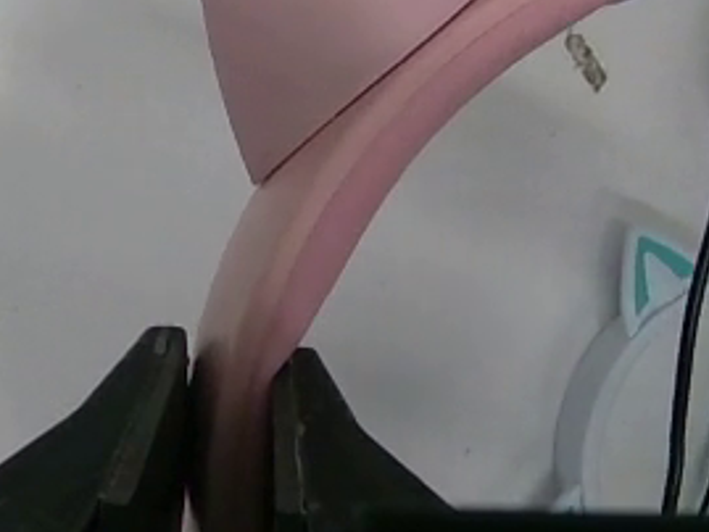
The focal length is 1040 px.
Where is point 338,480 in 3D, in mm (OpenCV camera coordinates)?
(-2, 19, 93)

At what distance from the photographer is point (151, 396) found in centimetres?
11.9

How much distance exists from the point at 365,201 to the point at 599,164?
37.8cm

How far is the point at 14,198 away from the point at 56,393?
0.261 ft

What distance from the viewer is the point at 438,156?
1.484 ft

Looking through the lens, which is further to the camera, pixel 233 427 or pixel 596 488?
pixel 596 488

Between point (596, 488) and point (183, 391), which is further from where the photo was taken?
point (596, 488)

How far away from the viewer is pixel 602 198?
0.49m

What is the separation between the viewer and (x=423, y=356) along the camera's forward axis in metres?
0.47

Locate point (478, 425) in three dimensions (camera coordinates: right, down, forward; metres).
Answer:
(0.056, 0.073, 0.487)

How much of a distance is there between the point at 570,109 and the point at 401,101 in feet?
1.20

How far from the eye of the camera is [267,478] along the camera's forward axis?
0.13 metres

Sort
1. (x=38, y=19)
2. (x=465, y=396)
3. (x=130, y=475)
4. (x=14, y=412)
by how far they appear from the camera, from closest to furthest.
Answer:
(x=130, y=475) → (x=38, y=19) → (x=14, y=412) → (x=465, y=396)

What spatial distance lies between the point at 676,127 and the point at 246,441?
0.41m

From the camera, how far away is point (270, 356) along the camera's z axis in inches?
5.06

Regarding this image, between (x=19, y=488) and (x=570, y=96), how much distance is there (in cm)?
41.6

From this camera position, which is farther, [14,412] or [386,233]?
[386,233]

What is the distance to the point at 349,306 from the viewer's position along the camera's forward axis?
0.45 meters

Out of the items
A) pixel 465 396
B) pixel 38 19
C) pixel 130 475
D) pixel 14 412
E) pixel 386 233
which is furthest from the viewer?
pixel 465 396

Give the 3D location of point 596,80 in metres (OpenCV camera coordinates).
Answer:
(0.109, -0.084, 0.478)

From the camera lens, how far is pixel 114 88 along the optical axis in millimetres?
390

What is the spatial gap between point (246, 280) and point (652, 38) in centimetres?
40.0

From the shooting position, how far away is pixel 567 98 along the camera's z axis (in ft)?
1.55
